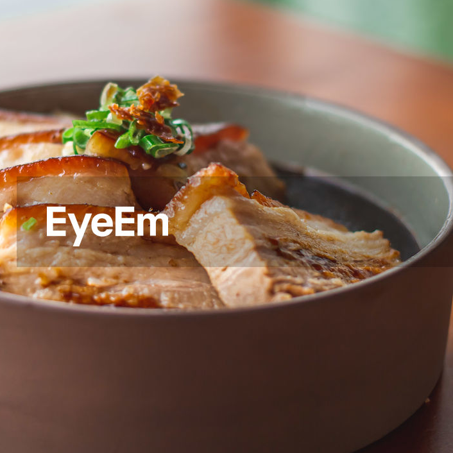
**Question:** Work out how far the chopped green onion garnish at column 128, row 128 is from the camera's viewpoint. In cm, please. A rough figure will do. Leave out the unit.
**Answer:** 42

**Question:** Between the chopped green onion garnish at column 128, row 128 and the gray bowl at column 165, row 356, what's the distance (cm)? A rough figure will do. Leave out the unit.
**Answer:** 9

